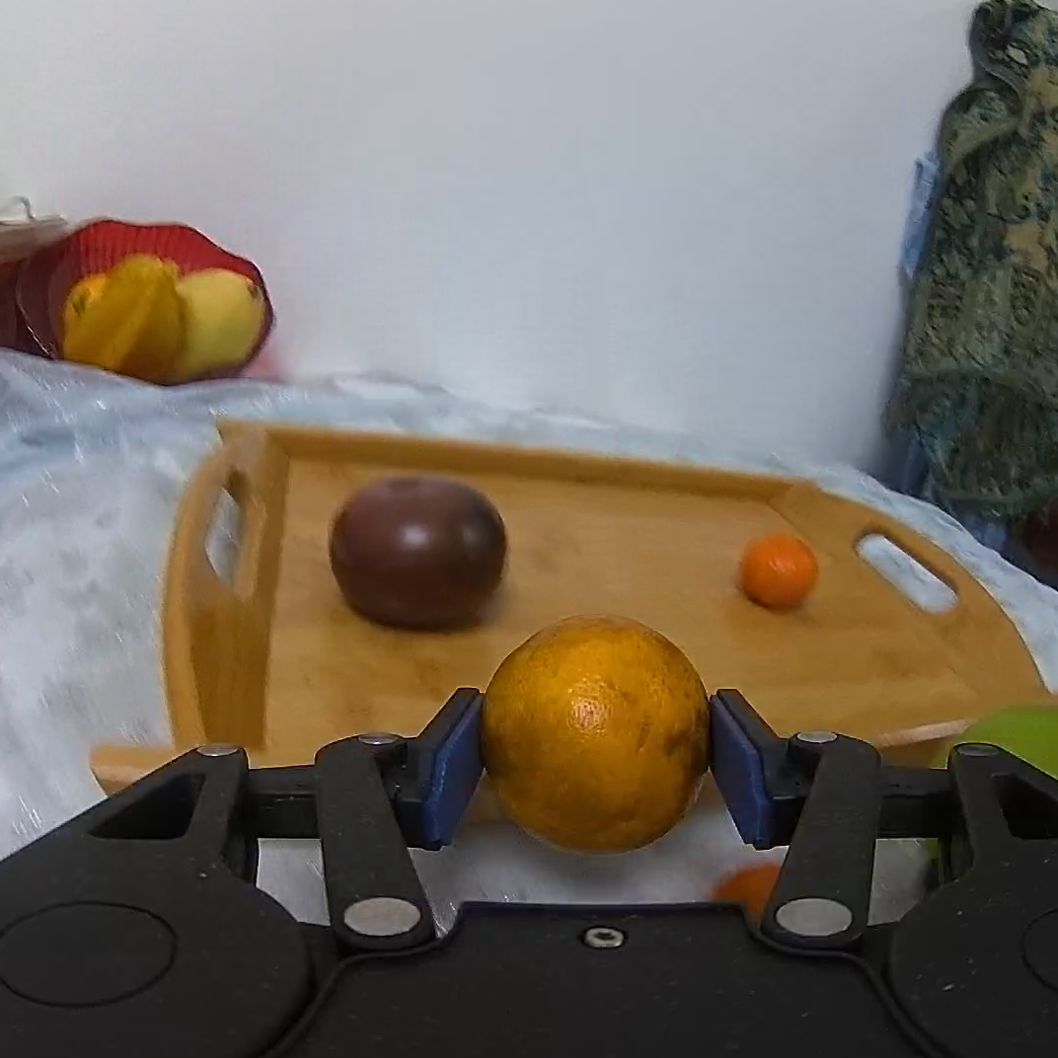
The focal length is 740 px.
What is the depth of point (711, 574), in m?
0.364
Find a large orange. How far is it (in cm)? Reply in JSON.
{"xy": [597, 716], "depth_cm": 13.1}
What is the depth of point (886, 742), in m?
0.231
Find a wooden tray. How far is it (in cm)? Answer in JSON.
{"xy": [273, 667], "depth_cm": 22.2}
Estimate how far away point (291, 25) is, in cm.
53.2
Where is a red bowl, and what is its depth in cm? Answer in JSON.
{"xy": [99, 244], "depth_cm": 48.7}
